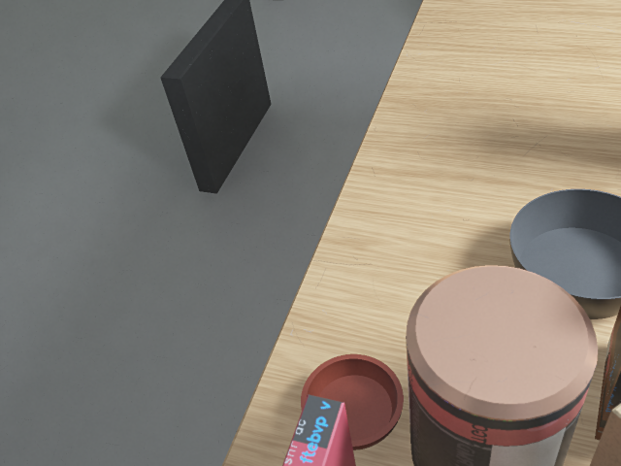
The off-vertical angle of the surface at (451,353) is 90 deg.
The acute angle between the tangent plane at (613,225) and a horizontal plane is 71 deg.
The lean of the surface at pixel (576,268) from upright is 90 deg.
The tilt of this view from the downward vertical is 45 deg.
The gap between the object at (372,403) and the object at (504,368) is 0.7 centimetres.
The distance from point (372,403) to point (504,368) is 13.0 centimetres.
